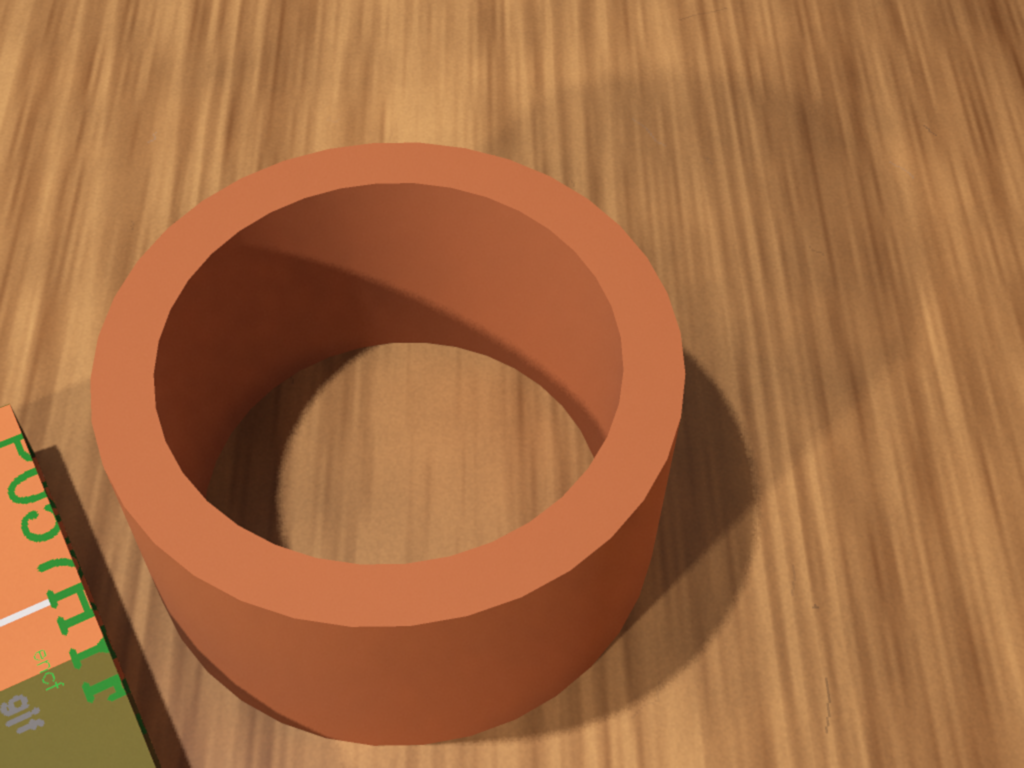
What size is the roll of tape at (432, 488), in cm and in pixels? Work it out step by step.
True size ≈ 10.6 cm
Edges: (289, 159), (529, 711)
Size in pixels = sqrt((529 - 289)^2 + (711 - 159)^2) = 602 px
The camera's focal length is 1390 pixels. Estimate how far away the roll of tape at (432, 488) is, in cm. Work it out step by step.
Depth = focal length * true size / size in pixels = 1390 * 10.6 / 602 = 24.5 cm
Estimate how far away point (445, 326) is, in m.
0.28
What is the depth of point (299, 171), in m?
0.25
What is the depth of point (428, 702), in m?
0.22
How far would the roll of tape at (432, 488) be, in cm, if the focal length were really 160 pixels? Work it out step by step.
Depth = focal length * true size / size in pixels = 160 * 10.6 / 602 = 2.8 cm
